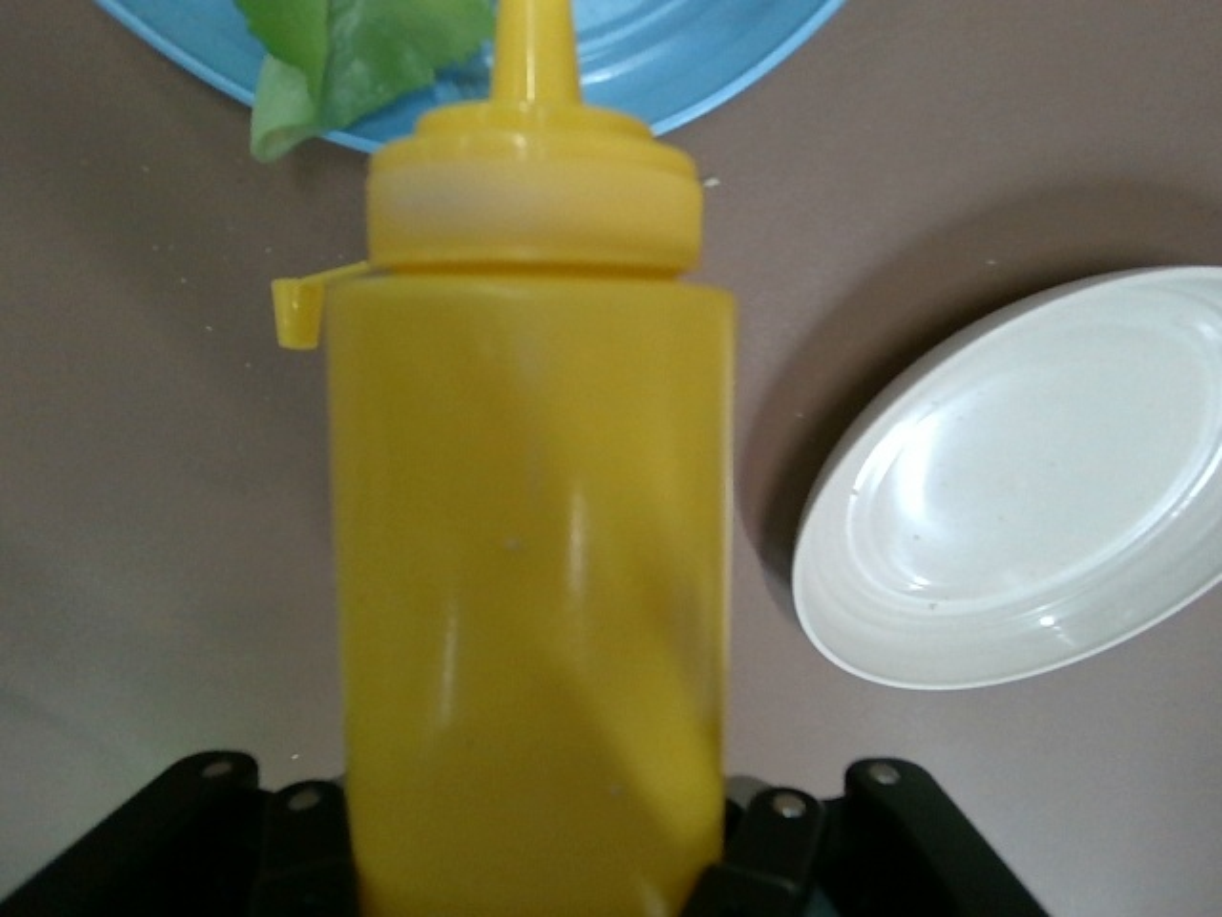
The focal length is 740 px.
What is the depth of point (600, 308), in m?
0.07
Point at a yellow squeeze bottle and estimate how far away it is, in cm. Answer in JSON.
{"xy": [527, 371], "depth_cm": 7.0}
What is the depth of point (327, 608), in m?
0.28
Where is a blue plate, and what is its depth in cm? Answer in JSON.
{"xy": [663, 62], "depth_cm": 16.8}
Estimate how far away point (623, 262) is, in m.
0.08
